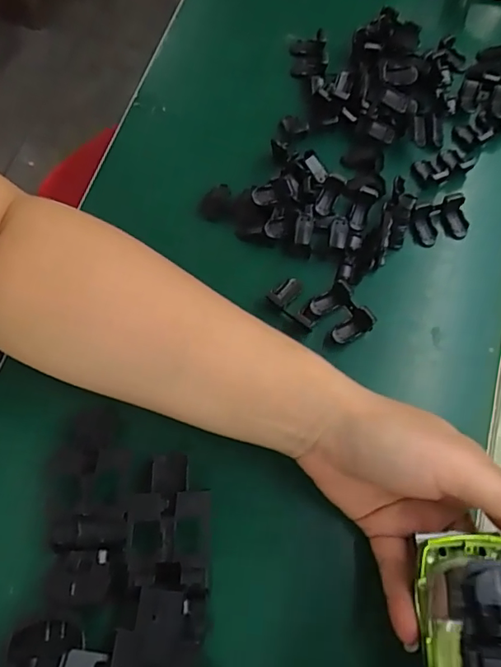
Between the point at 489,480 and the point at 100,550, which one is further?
the point at 100,550

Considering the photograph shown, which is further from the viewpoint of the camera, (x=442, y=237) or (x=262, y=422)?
(x=442, y=237)

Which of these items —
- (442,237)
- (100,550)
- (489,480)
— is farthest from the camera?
(442,237)

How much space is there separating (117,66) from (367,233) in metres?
1.371

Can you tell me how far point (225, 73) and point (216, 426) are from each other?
0.409 meters

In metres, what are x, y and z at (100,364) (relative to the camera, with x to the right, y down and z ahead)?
(-0.079, 0.016, 0.270)

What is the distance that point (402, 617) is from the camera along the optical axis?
0.231 meters

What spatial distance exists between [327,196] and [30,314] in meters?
0.207

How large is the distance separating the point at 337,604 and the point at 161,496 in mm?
112

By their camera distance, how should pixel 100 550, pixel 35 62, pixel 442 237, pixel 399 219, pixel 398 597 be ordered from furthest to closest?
1. pixel 35 62
2. pixel 442 237
3. pixel 399 219
4. pixel 100 550
5. pixel 398 597

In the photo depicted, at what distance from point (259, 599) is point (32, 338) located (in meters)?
0.188

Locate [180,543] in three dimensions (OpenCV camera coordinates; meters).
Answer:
(-0.036, 0.111, 0.267)

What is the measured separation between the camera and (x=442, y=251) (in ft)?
1.117

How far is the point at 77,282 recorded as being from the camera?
0.262m

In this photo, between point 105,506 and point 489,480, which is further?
point 105,506

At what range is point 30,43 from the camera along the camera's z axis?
1.444 metres

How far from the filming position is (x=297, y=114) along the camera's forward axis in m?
0.381

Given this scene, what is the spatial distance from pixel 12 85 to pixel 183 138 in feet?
4.005

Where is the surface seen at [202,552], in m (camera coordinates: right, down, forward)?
(-0.025, 0.116, 0.268)

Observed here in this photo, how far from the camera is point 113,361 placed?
26.7cm

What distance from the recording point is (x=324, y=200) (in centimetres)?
34.8

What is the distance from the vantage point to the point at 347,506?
264 mm

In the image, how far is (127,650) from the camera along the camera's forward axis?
0.793 ft
